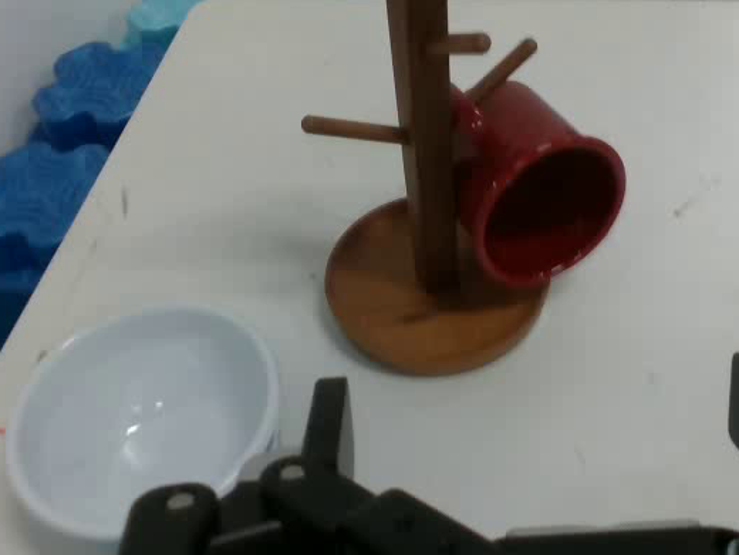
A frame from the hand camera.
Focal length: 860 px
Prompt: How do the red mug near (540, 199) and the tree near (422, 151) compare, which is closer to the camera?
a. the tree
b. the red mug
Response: a

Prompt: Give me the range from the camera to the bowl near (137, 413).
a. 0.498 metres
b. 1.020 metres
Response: a

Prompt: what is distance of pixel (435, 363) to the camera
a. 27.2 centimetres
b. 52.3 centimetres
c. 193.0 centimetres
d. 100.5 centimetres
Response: b

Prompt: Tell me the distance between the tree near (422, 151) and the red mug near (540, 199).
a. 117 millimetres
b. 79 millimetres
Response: a

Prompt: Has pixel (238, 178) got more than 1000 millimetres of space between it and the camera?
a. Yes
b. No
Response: b

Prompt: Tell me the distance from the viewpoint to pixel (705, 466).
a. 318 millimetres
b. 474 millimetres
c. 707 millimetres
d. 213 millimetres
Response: b

